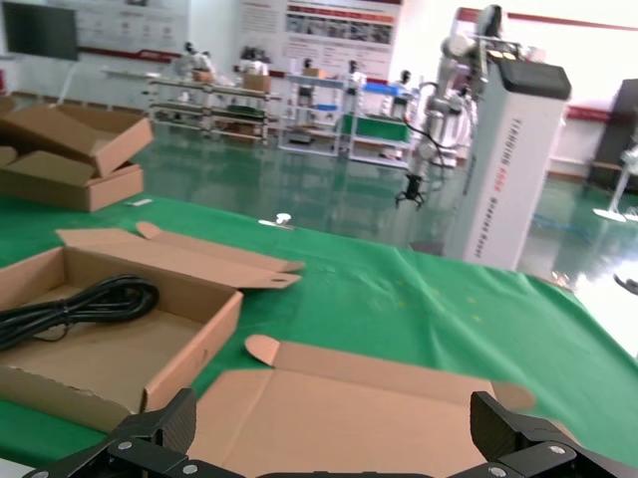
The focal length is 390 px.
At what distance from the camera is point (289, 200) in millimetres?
3402

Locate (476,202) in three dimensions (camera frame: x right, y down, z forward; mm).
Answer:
(586, -145, 1474)

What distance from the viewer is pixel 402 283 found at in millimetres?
619

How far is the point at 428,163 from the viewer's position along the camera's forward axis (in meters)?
1.956

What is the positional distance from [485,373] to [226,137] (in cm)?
570.4

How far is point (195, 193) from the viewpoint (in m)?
3.271

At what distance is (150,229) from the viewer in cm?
67.1

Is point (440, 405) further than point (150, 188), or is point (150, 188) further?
point (150, 188)

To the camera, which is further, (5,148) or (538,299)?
(538,299)

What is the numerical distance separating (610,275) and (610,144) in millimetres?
2666

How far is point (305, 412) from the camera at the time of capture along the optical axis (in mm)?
332

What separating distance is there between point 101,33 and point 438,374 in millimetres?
7820

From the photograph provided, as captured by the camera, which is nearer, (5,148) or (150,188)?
(5,148)

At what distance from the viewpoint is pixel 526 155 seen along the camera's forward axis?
1.403 meters

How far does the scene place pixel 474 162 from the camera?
1.503 metres

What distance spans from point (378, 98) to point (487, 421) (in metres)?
5.369

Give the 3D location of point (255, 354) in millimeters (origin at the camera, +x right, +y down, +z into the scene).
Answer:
(-69, 119, 410)

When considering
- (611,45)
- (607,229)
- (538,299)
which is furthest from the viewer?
(611,45)

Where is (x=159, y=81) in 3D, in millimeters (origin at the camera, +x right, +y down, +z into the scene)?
(-2398, -2384, 5770)

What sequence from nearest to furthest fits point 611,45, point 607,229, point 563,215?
1. point 607,229
2. point 563,215
3. point 611,45

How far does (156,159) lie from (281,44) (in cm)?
289.1

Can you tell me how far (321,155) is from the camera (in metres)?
5.335

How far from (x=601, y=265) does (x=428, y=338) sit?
9.783ft
